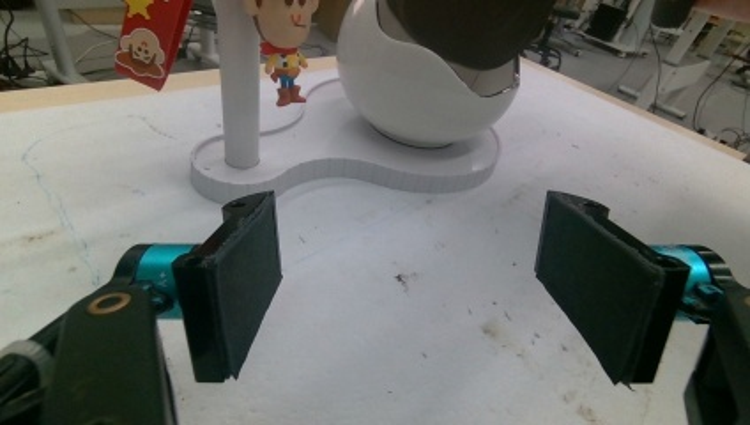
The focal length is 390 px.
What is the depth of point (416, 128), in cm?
26.3
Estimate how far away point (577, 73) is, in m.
3.214
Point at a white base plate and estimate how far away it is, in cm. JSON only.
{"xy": [321, 144], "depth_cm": 26.8}
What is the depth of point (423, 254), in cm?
22.3
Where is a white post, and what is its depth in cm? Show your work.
Location: (237, 32)
Opposite edges: (222, 84), (259, 82)
Apparent size = √((259 − 222)² + (84 − 82)²) = 37 px
Actual size ≈ 1.9 cm
Distance = focal length × actual size / apparent size = 390 × 1.9 / 37 = 20.0 cm
